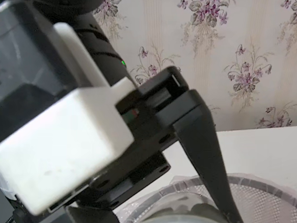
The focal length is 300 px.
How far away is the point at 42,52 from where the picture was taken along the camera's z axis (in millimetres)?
86

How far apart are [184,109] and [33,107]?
0.084 m

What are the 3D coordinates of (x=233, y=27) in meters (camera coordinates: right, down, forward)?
(0.196, -0.171, 0.707)

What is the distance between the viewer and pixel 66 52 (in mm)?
97

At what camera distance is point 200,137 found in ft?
0.504

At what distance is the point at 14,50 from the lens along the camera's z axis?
3.40 inches

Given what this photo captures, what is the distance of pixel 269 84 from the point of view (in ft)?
2.583

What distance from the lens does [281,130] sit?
797 mm

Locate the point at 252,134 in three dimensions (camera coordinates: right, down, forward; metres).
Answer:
(0.280, 0.058, 0.789)

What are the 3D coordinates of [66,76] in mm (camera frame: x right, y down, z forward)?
(-21, -8, 86)

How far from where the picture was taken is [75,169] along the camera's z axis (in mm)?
85

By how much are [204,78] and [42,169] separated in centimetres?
71.4

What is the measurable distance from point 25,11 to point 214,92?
736 mm

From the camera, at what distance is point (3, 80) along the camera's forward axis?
8.6 centimetres

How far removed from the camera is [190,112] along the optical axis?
154mm

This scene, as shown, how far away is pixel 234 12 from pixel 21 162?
26.66 inches
